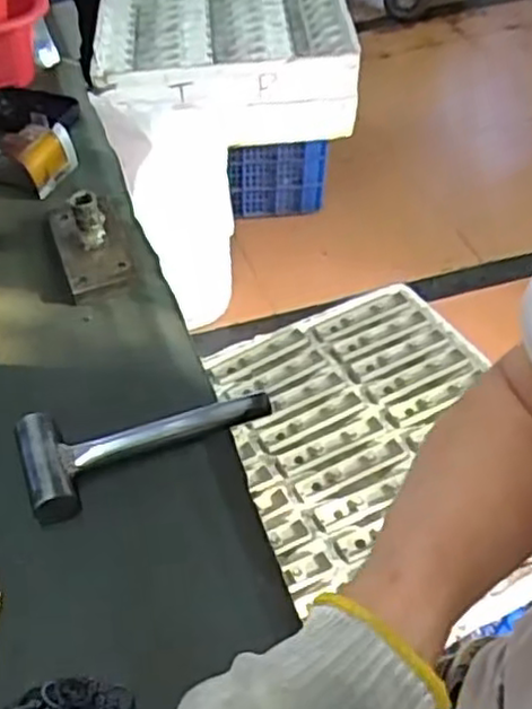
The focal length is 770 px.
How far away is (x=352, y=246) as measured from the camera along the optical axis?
1.86 metres

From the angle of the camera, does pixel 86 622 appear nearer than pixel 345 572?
Yes

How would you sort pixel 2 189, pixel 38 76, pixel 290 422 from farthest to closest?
1. pixel 290 422
2. pixel 38 76
3. pixel 2 189

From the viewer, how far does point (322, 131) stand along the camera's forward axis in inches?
68.45

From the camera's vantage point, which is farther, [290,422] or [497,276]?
[497,276]

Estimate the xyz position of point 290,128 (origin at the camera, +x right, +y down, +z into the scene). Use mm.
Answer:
(45, -476, 1704)

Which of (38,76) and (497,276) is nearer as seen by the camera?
(38,76)

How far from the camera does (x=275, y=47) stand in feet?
5.66

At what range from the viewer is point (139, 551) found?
19.17 inches

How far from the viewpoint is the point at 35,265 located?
2.203 ft

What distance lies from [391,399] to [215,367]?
252mm

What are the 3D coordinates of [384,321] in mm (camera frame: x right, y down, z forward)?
(173, -46, 1193)

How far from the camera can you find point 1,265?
0.68 metres

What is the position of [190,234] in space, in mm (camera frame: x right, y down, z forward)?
(-159, -243, 1594)

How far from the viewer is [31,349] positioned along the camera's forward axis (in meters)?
0.60

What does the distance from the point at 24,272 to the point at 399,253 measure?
1314 millimetres

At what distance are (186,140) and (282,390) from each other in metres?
0.62

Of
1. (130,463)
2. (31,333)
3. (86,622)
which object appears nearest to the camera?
(86,622)

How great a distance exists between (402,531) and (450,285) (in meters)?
1.51

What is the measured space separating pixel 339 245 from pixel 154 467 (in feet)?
4.55

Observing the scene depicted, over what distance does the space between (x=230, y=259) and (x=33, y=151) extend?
3.220ft

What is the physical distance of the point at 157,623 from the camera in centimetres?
44.6

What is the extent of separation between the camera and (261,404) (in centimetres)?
55.8
